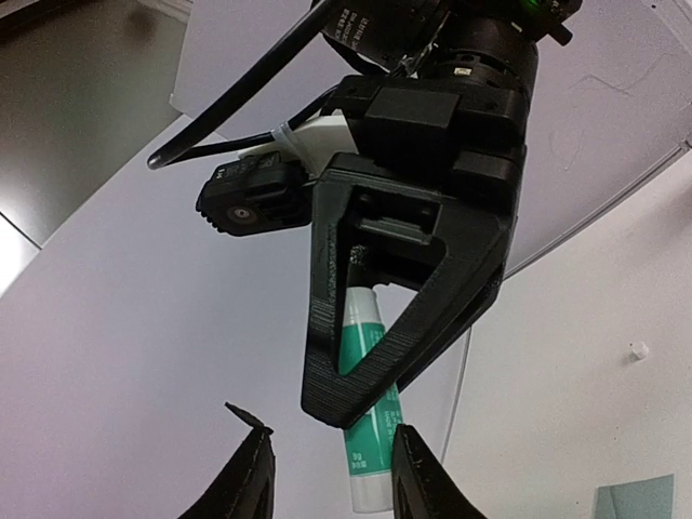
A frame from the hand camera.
Query: Is the green-and-white glue stick seen at (x=371, y=437) sitting left or right of the fingertips? Return JSON.
Result: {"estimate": "right"}
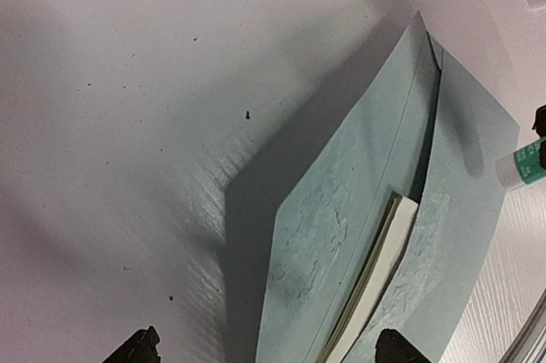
Query: Is the green-and-white glue stick seen at (x=520, y=169) sitting left or right of the fingertips? Return JSON.
Result: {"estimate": "right"}
